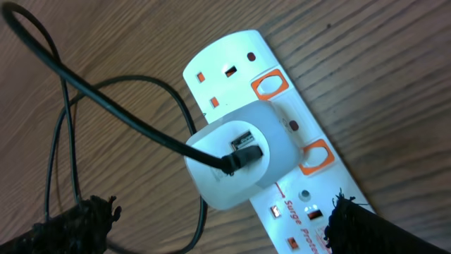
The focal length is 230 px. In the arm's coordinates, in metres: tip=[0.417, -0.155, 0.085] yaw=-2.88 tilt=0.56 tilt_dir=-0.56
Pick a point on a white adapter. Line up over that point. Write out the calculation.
White adapter: pixel (248, 185)
Going straight down, the gripper lands at: (246, 188)
Offset right in the picture ~ 0.001 m
Offset up in the picture ~ 0.002 m
Picture right, in the arm's axes = (cos(yaw), sin(yaw)) = (cos(-2.88), sin(-2.88)) = (-0.966, -0.259)
Picture up, in the arm's axes = (-sin(yaw), cos(yaw)) = (0.259, -0.966)
Move = offset right * picture right + offset up * picture up = 0.001 * (-0.966, -0.259) + 0.002 * (0.259, -0.966) = (0.000, -0.002) m
Target = tip + move = (0.417, -0.155) + (0.000, -0.002) = (0.417, -0.157) m
Distance to move = sqrt(0.000**2 + (-0.002)**2) = 0.002 m
Lined up to begin with (within 0.02 m)? 0.002 < 0.02, so yes
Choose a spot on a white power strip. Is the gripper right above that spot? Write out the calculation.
White power strip: pixel (239, 52)
Going straight down, the gripper lands at: (246, 188)
Offset right in the picture ~ -0.017 m
Offset up in the picture ~ 0.084 m
Picture right, in the arm's axes = (cos(yaw), sin(yaw)) = (cos(-2.88), sin(-2.88)) = (-0.966, -0.259)
Picture up, in the arm's axes = (-sin(yaw), cos(yaw)) = (0.259, -0.966)
Move = offset right * picture right + offset up * picture up = -0.017 * (-0.966, -0.259) + 0.084 * (0.259, -0.966) = (0.038, -0.077) m
Target = tip + move = (0.417, -0.155) + (0.038, -0.077) = (0.455, -0.232) m
Distance to move = sqrt(0.038**2 + (-0.077)**2) = 0.086 m
Lined up (within 0.02 m)? 0.086 >= 0.02, so no
